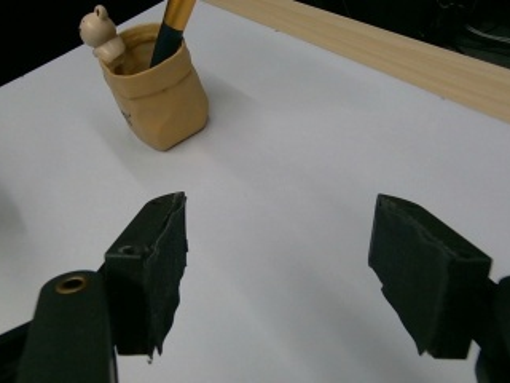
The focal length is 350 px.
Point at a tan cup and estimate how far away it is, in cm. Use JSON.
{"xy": [160, 93], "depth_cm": 26.6}
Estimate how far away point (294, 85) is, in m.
0.34
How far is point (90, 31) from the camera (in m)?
0.26
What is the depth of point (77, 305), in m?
0.06
